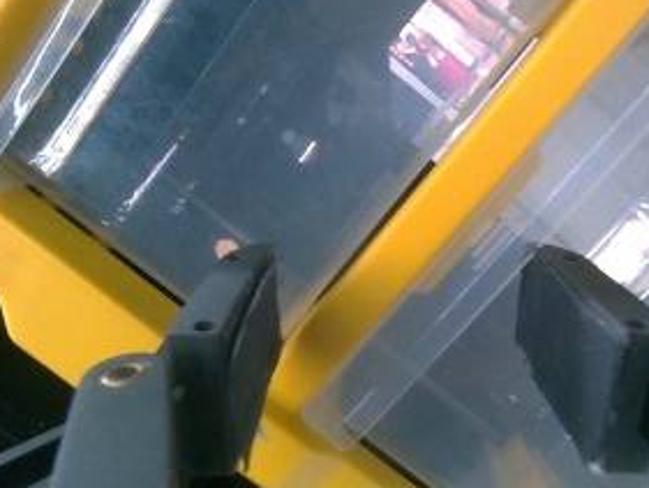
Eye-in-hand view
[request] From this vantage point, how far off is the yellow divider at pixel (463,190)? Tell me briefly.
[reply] The estimated depth of the yellow divider at pixel (463,190) from the camera is 10.3 centimeters.
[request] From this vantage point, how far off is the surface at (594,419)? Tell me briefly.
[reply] The estimated depth of the surface at (594,419) from the camera is 7.3 centimeters.
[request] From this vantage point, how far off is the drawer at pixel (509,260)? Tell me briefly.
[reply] The estimated depth of the drawer at pixel (509,260) from the camera is 9.4 centimeters.
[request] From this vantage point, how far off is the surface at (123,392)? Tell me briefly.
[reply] The estimated depth of the surface at (123,392) from the camera is 6.1 centimeters.
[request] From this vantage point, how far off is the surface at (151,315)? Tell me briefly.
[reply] The estimated depth of the surface at (151,315) from the camera is 11.1 centimeters.
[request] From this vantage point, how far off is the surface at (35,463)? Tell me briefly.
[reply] The estimated depth of the surface at (35,463) from the camera is 6.4 centimeters.
